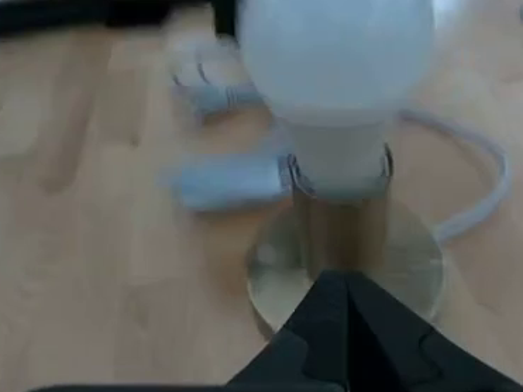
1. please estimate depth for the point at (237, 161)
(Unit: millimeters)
Approximately 278mm.
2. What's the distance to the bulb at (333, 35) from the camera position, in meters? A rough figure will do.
Approximately 0.12m.
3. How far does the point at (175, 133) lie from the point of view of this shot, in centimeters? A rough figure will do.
Approximately 35cm.
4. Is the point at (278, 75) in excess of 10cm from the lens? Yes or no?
Yes.
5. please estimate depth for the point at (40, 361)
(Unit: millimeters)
Approximately 225mm.
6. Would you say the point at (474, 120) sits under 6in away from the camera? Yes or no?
No.
